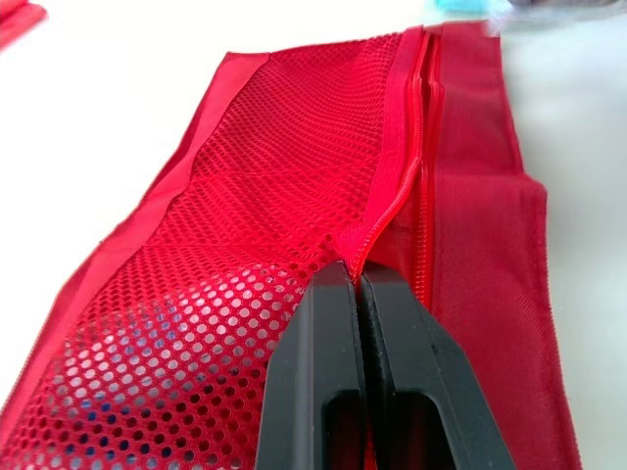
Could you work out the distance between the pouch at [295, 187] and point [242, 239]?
That's roughly 3.0 centimeters.
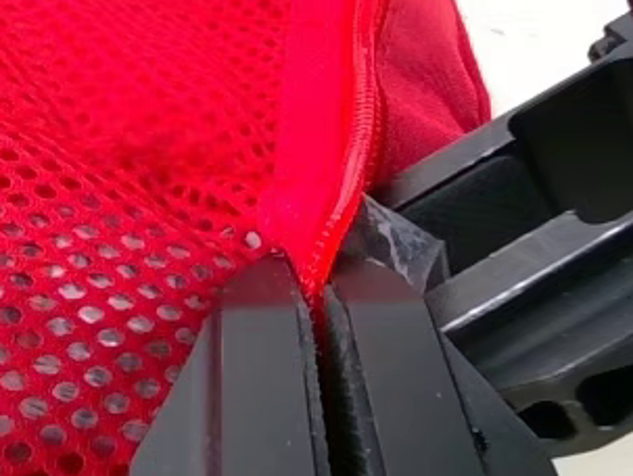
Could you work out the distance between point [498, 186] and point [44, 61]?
That's roughly 7.3 centimeters.
